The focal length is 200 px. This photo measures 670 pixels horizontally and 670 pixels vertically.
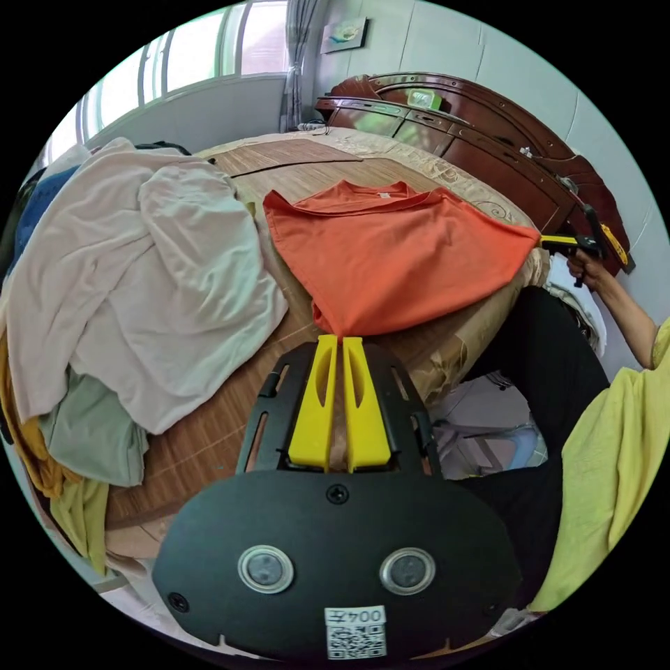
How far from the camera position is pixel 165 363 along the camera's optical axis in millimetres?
175

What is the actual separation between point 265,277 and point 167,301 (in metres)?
0.133

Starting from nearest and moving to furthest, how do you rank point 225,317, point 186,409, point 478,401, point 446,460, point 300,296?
point 186,409
point 225,317
point 300,296
point 446,460
point 478,401

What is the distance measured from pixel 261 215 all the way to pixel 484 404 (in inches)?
47.05

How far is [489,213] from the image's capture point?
1.729ft

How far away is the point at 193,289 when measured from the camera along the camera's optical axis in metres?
0.192

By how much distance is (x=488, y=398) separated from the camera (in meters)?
0.834

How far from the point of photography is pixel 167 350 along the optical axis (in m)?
0.183

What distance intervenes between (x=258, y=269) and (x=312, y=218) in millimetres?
166

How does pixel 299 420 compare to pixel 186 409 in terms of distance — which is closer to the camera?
pixel 299 420

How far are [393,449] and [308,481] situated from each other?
0.032 metres

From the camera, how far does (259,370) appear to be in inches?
8.12

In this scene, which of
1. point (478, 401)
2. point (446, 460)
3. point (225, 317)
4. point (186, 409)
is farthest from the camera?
point (478, 401)

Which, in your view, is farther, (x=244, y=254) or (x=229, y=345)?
(x=244, y=254)

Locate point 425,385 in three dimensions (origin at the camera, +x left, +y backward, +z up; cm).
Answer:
(-11.2, -23.0, -5.6)

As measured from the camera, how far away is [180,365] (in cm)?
18.4

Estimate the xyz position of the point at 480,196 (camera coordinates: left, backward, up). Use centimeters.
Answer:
(-58.7, -53.9, 58.9)

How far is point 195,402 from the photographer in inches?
6.90

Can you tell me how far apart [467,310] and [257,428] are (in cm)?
33.1

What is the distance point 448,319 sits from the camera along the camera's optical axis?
0.267 m

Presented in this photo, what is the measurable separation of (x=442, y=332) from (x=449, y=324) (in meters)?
0.022

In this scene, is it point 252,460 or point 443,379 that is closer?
point 252,460

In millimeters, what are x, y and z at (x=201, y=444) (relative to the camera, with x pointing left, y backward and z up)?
(142, -161, -109)
